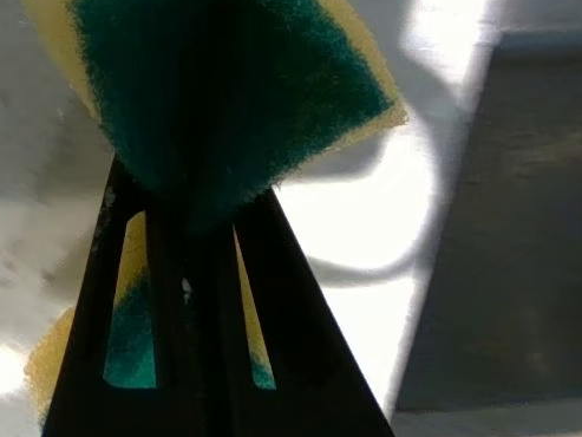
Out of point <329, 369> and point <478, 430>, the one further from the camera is point <478, 430>.
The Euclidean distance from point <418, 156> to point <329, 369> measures 8 centimetres.
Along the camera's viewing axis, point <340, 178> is 16 centimetres out.
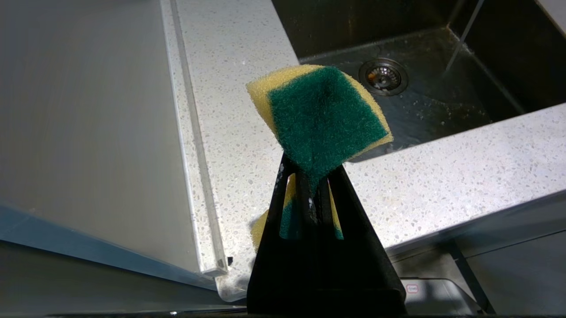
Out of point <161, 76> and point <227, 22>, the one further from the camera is point <227, 22>.
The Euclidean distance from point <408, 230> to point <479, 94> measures 53 centimetres.
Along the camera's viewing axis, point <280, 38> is 42 centimetres out.
